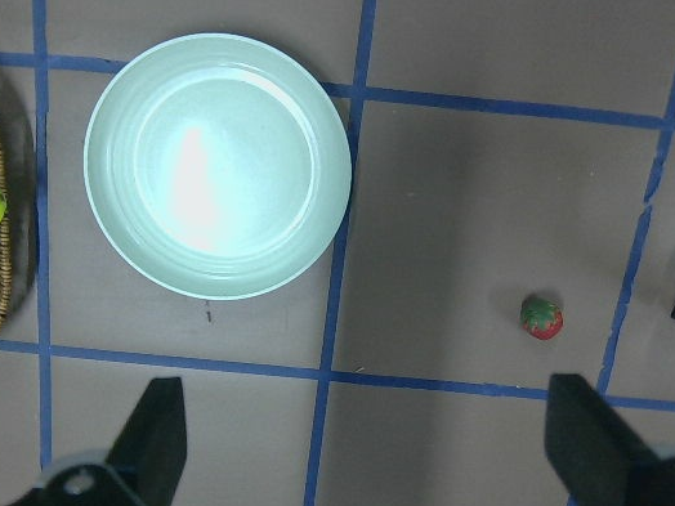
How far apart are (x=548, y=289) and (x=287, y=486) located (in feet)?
0.933

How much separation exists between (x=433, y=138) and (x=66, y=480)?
1.311 feet

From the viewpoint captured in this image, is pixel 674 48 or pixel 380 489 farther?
pixel 380 489

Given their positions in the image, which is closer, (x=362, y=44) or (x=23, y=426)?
(x=362, y=44)

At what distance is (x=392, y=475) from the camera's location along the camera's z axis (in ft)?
1.773

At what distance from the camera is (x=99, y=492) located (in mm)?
96

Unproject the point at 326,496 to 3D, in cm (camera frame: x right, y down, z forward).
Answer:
(-1.0, 21.9, 54.5)

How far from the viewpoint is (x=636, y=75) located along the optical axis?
0.450 m

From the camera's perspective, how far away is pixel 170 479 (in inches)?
5.15

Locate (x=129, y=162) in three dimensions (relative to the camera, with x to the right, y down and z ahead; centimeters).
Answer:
(-15.6, -6.8, 44.6)

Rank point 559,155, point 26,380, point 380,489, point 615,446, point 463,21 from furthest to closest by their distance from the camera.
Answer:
point 380,489, point 26,380, point 559,155, point 463,21, point 615,446

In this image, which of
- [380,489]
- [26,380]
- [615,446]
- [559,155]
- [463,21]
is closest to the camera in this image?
[615,446]

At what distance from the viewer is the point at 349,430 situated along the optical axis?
1.727ft

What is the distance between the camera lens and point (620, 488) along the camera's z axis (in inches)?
4.36

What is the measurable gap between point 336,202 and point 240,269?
0.094 metres

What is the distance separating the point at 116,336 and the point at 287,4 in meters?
0.297

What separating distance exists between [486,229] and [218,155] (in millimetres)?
216

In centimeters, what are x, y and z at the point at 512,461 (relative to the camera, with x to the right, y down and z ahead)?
(15.4, 18.5, 54.0)

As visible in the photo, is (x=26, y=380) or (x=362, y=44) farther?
(x=26, y=380)

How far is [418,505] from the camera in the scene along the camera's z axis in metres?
0.550

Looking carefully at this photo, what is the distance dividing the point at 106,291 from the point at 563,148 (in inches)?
14.88

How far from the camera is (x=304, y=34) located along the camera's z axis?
0.434 m

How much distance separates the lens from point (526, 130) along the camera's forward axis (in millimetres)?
459
